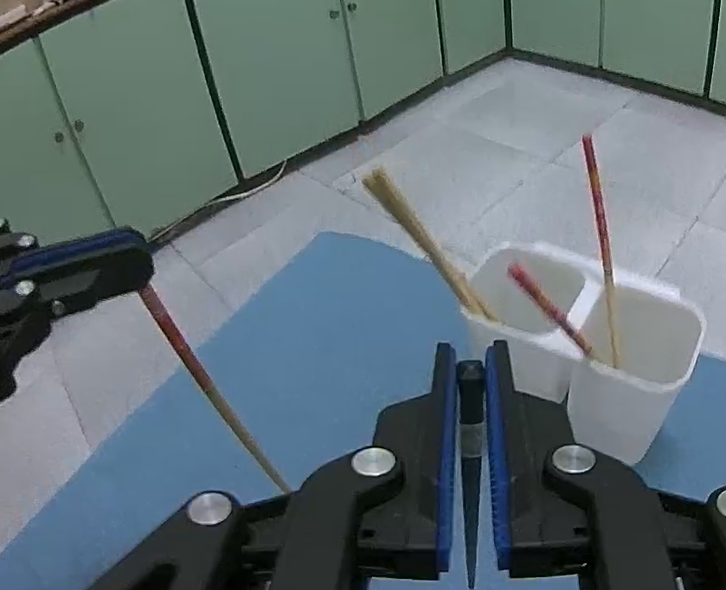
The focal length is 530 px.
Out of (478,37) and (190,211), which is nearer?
(190,211)

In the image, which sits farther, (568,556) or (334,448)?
(334,448)

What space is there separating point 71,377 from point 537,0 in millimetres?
2163

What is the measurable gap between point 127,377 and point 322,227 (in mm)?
675

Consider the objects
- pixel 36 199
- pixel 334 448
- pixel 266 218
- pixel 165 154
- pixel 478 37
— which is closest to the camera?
pixel 334 448

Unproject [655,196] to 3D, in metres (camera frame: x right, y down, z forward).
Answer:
(0.808, -0.261, 1.299)

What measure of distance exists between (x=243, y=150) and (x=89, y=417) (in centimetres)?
91.5

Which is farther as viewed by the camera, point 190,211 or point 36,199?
point 190,211

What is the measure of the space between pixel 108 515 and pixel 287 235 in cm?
115.4

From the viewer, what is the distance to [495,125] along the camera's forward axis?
172.9 cm

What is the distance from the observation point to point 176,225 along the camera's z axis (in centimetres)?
157.9

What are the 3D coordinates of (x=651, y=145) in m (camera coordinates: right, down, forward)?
(0.922, -0.471, 1.483)

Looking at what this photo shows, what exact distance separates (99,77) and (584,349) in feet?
4.491

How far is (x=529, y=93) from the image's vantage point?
73.67 inches

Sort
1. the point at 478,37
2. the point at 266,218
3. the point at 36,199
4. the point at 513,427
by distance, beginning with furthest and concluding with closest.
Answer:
the point at 478,37 → the point at 266,218 → the point at 36,199 → the point at 513,427

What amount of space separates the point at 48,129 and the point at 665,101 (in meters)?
2.067

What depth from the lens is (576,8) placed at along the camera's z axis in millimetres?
1752

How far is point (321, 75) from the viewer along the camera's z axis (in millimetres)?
1618

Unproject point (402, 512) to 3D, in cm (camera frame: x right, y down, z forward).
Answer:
(0.5, 3.5, 8.0)

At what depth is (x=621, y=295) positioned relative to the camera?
0.304 m

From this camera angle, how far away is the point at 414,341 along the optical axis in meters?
0.470

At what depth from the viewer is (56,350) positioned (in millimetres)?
1327

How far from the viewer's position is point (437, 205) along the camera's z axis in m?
1.463
